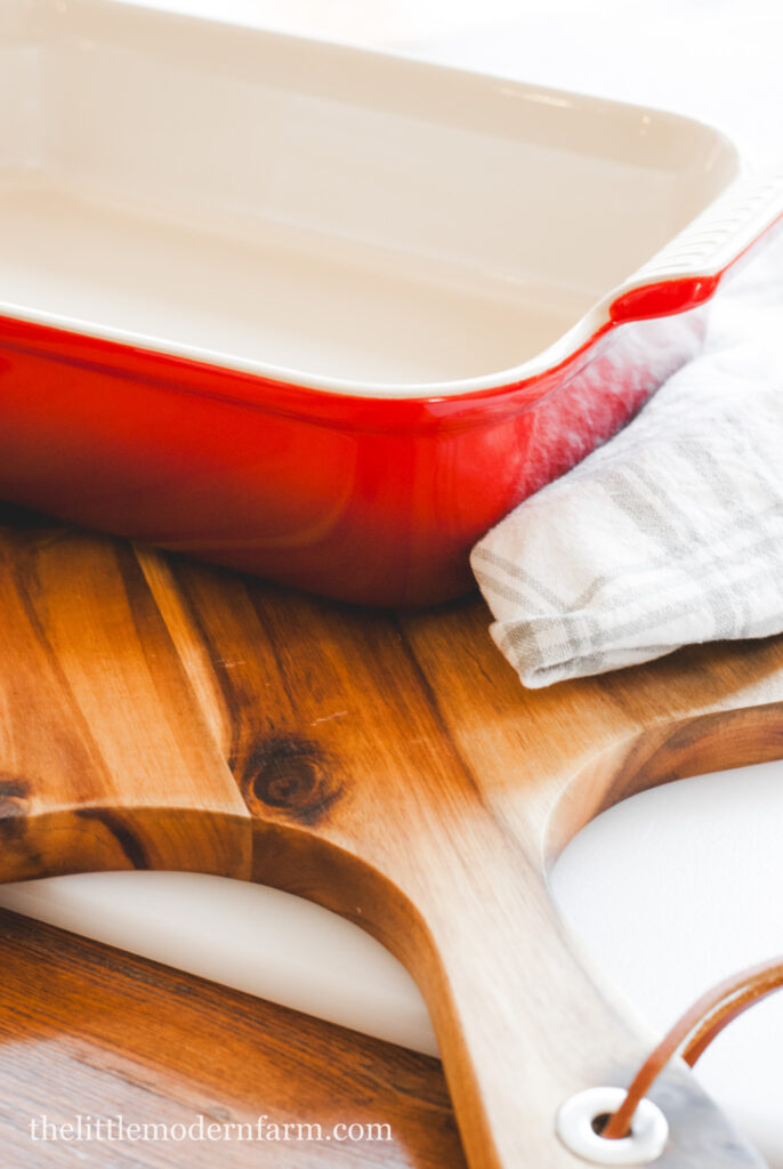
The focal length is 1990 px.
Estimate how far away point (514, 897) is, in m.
0.425
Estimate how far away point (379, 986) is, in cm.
42.4
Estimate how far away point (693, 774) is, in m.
0.483
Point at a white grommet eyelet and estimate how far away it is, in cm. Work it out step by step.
Location: (598, 1145)
Edge pixels: (557, 1118), (667, 1139)
Size in the image = sqrt((667 - 557)^2 + (1139 - 1118)^2) = 112 px
Actual size ≈ 2.1 cm
Depth = focal length * actual size / size in the image = 1990 * 2.1 / 112 = 37.3 cm
